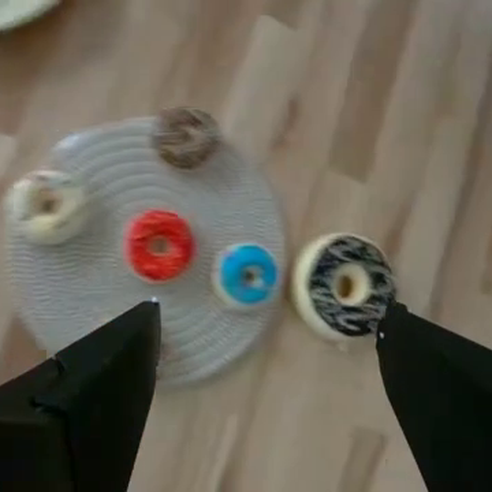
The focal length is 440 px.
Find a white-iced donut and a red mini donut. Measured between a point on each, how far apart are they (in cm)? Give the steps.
White-iced donut: pixel (45, 200), depth ≈ 29.6 cm
Red mini donut: pixel (160, 246), depth ≈ 31.2 cm
Difference across the image ≈ 8.1 cm
Depth difference = 31.2 - 29.6 = 1.6 cm
Total distance = √(difference across the image² + depth difference²) = √(8.1² + 1.6²) = 8.3 cm
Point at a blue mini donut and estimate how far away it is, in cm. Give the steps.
Pixel: (246, 267)
Edge pixels: (246, 243), (246, 308)
Span in the image = 308 - 243 = 65 px
Real span ≈ 4.7 cm
Depth = focal length · real span / span in the image = 440 · 4.7 / 65 = 31.8 cm
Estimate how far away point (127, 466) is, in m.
0.08
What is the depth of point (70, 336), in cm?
31.1
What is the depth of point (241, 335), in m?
0.34
